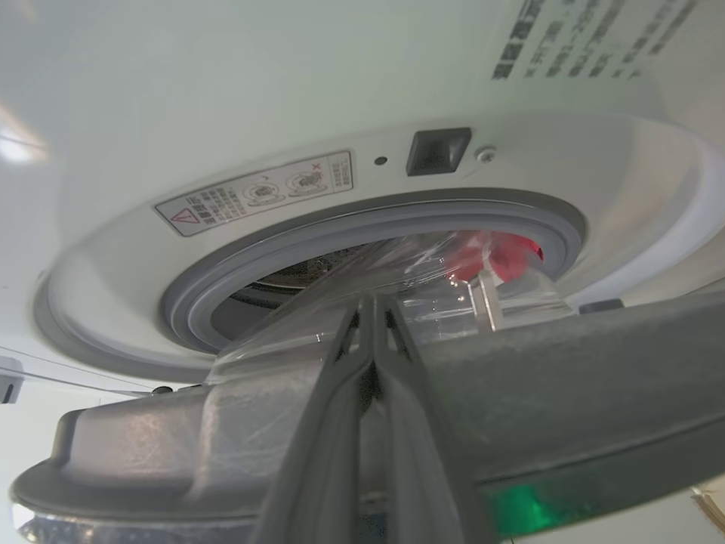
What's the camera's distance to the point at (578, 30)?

9.3 cm

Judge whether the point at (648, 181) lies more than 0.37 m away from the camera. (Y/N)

N

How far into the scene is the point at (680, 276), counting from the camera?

28.5 cm

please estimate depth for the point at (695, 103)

11.9 cm

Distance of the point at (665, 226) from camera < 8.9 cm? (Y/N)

N

